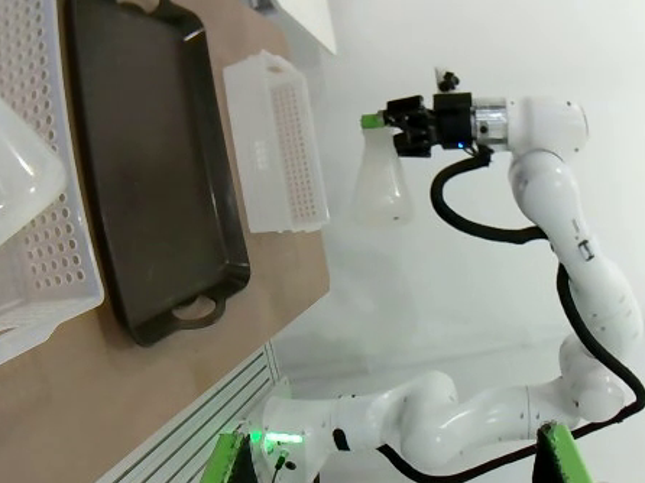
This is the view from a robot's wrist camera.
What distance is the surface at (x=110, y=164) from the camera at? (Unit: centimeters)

Looks like 51.3 centimeters.

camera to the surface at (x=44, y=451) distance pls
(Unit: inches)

I'd estimate 14.1 inches.

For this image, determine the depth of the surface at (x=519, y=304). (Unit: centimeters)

About 165.3 centimeters.

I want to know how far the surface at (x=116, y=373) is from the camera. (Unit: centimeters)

Its depth is about 47.0 centimeters.

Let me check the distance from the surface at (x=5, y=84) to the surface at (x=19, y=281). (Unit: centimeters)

Roughly 15.7 centimeters.

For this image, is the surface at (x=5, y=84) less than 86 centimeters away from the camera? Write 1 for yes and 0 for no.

1

